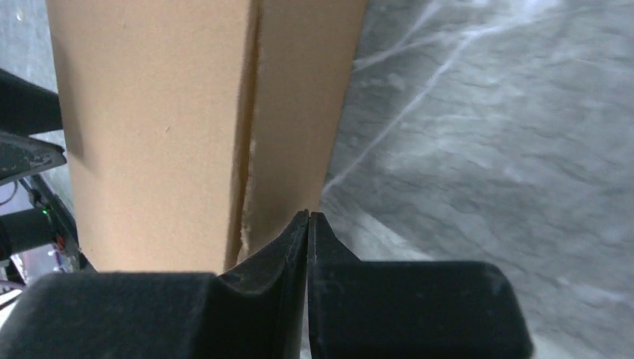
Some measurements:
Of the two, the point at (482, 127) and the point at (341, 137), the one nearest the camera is the point at (482, 127).
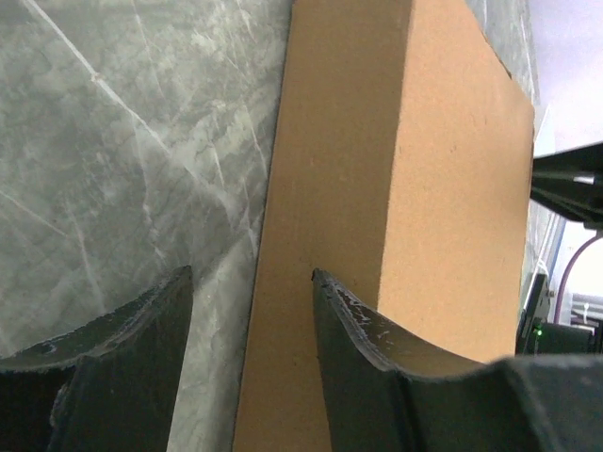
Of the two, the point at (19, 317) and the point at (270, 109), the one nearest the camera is the point at (19, 317).
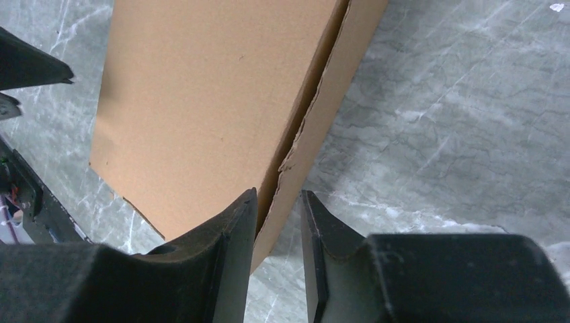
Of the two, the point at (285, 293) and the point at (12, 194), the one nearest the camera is the point at (285, 293).
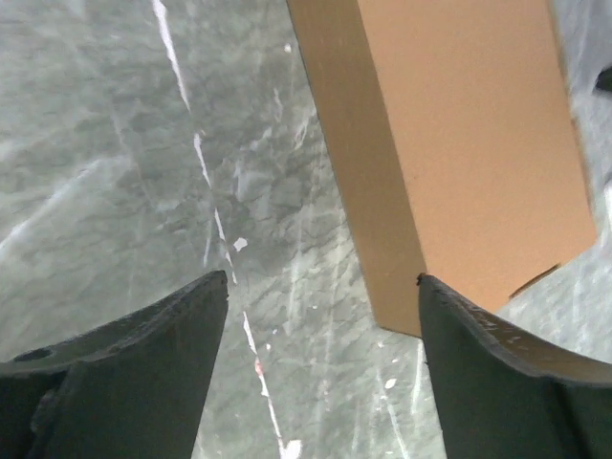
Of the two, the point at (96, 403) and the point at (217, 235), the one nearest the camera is the point at (96, 403).
